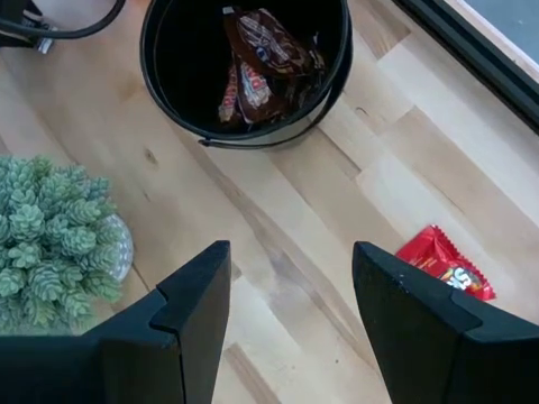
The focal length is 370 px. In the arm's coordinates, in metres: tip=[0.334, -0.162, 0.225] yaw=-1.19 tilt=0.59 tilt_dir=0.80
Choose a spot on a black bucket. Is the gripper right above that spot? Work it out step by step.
Black bucket: pixel (184, 40)
Where the gripper would land: (345, 262)
Error right in the image ≈ -0.116 m
Error up in the image ≈ 0.176 m
Image right, in the arm's axes = (cos(yaw), sin(yaw)) = (cos(-1.19), sin(-1.19)) = (0.372, -0.928)
Image up, in the arm's axes = (-sin(yaw), cos(yaw)) = (0.928, 0.372)
Move = error right · image right + error up · image up = -0.116 · (0.372, -0.928) + 0.176 · (0.928, 0.372) = (0.120, 0.173) m
Goal = tip + move = (0.334, -0.162) + (0.120, 0.173) = (0.454, 0.011) m
Distance to move = √(0.120² + 0.173²) = 0.211 m
Lined up (within 0.02 m)? 0.211 ≥ 0.02, so no
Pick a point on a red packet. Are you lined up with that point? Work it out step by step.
Red packet: pixel (429, 251)
Where the gripper would land: (345, 262)
Error right in the image ≈ 0.069 m
Error up in the image ≈ 0.009 m
Image right, in the arm's axes = (cos(yaw), sin(yaw)) = (cos(-1.19), sin(-1.19)) = (0.372, -0.928)
Image up, in the arm's axes = (-sin(yaw), cos(yaw)) = (0.928, 0.372)
Move = error right · image right + error up · image up = 0.069 · (0.372, -0.928) + 0.009 · (0.928, 0.372) = (0.034, -0.061) m
Goal = tip + move = (0.334, -0.162) + (0.034, -0.061) = (0.368, -0.223) m
Distance to move = √(0.034² + (-0.061)²) = 0.070 m
Lined up (within 0.02 m)? 0.070 ≥ 0.02, so no
